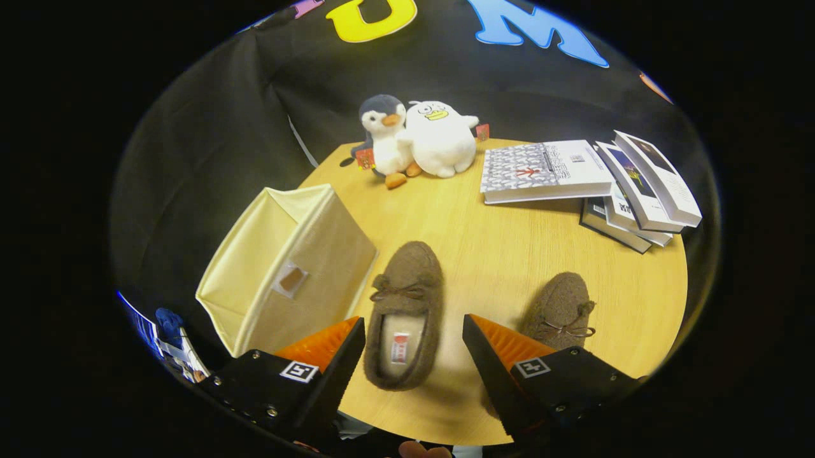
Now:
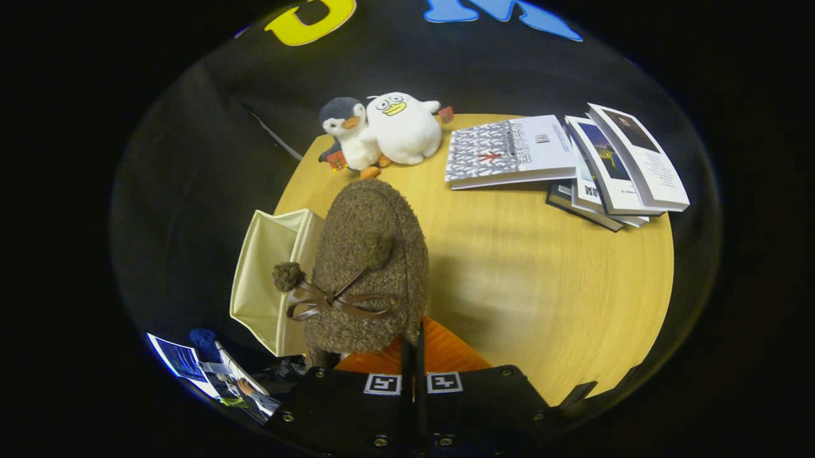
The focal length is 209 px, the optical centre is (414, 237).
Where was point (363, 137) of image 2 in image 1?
[399, 138]
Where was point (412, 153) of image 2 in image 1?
[446, 164]
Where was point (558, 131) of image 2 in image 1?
[591, 153]
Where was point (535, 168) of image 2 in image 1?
[575, 182]
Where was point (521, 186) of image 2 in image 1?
[555, 206]
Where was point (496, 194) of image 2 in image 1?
[530, 212]
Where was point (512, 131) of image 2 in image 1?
[548, 152]
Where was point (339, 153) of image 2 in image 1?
[370, 151]
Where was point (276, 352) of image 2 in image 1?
[234, 351]
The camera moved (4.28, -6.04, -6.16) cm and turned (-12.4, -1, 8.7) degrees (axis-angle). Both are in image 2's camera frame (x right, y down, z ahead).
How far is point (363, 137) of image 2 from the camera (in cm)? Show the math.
In image 1: (399, 138)
Lens distortion: too large to triangulate
Depth ≈ 38.2 cm
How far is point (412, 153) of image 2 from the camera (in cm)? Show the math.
In image 1: (446, 164)
Lens distortion: too large to triangulate
Depth ≈ 42.0 cm
